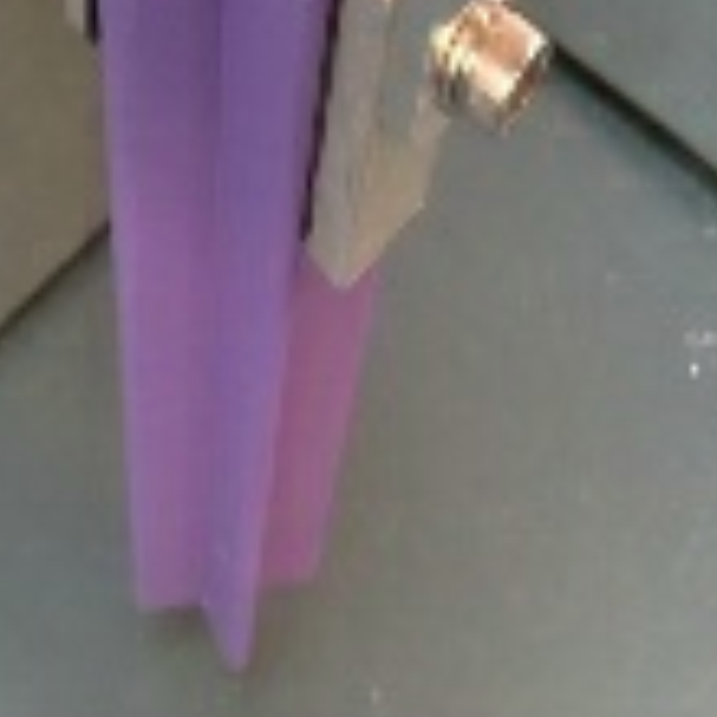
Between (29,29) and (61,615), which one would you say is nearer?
(61,615)

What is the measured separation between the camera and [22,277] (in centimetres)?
29.6

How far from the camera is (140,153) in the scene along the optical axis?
15.3 centimetres

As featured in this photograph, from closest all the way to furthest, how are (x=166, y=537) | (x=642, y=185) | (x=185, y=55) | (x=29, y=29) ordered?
1. (x=185, y=55)
2. (x=166, y=537)
3. (x=29, y=29)
4. (x=642, y=185)

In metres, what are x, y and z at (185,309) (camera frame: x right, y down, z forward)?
(-0.031, -0.007, 0.182)

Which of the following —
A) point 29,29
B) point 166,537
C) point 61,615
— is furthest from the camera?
point 29,29

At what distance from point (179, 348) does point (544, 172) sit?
0.633 feet

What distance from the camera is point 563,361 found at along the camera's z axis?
1.050ft

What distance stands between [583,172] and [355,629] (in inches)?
5.71

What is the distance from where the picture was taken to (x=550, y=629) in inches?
11.18

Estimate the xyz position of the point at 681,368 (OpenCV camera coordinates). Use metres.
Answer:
(0.093, 0.002, 0.324)

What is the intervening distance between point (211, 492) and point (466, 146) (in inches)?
6.75

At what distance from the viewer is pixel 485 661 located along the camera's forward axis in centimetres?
27.8

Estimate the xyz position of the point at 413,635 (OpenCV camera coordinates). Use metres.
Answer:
(0.013, 0.054, 0.278)

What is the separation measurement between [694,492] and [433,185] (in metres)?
0.104

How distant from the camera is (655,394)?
31.9cm

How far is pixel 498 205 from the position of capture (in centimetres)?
34.2

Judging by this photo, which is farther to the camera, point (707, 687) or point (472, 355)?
point (472, 355)

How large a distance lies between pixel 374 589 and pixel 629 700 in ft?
0.218

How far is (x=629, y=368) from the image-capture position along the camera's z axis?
32.2 centimetres

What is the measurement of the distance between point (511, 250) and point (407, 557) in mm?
89

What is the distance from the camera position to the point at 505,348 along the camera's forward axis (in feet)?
1.047

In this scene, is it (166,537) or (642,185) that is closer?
(166,537)
